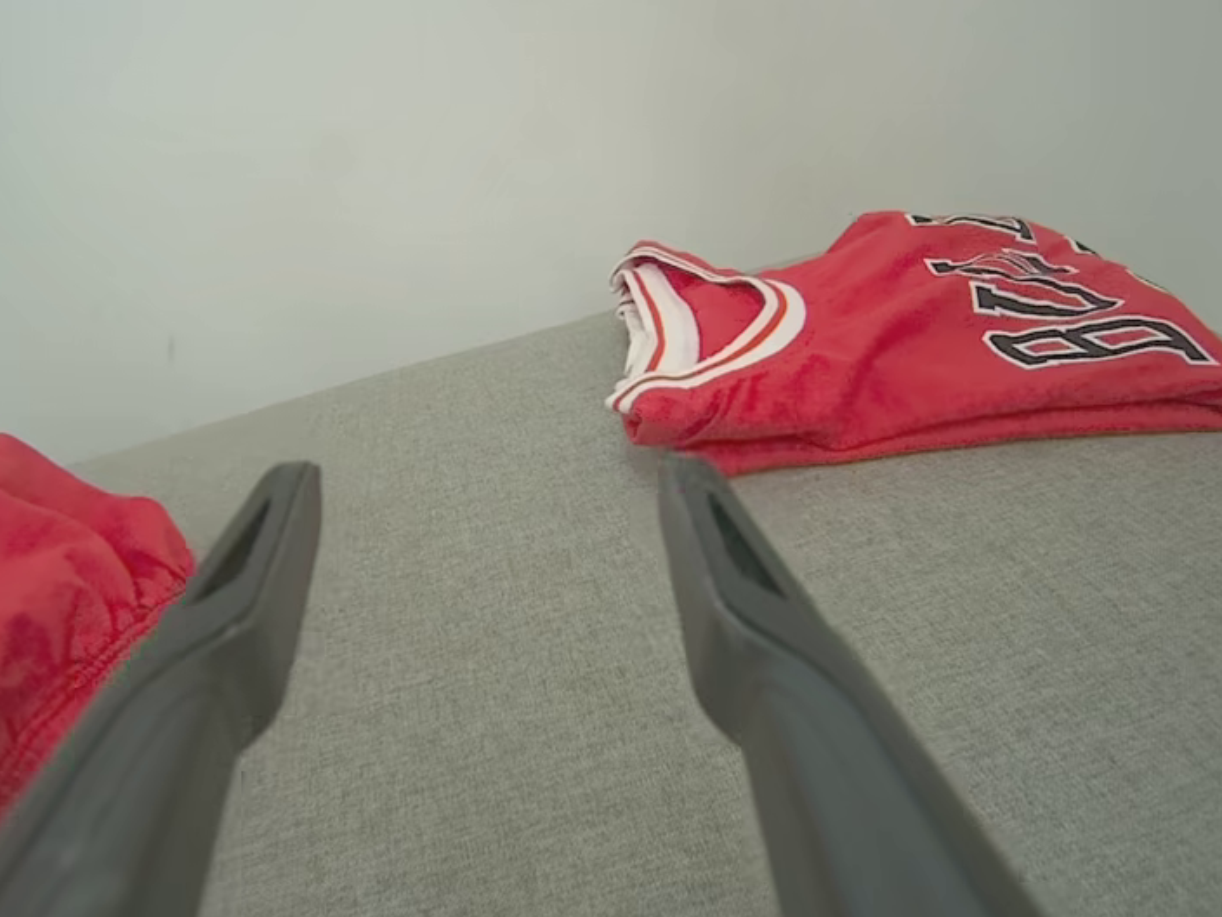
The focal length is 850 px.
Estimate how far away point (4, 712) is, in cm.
21.8
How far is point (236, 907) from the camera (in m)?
0.201
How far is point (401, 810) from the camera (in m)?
0.213
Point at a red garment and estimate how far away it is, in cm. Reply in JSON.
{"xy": [955, 337], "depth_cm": 30.0}
